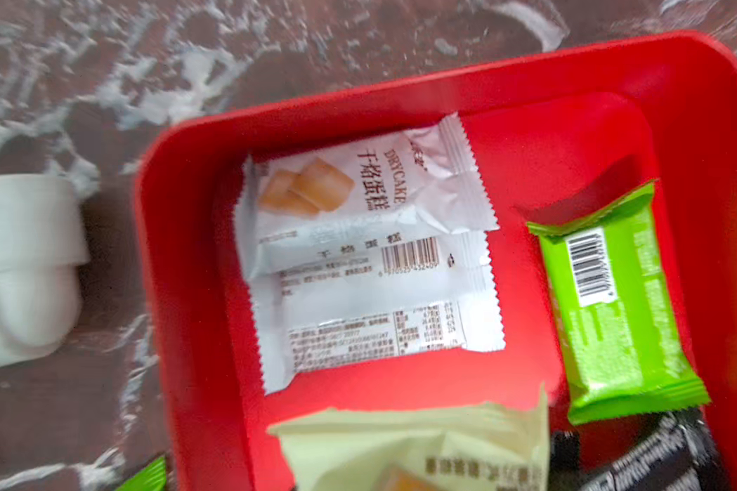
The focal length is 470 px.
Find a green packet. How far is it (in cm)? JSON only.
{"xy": [617, 313], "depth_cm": 18.1}
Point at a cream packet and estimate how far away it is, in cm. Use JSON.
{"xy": [400, 450], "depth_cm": 7.9}
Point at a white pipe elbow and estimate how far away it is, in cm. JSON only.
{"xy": [3, 267], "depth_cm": 15.3}
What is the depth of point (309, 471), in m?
0.078
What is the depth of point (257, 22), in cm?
19.5
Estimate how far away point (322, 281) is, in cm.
17.6
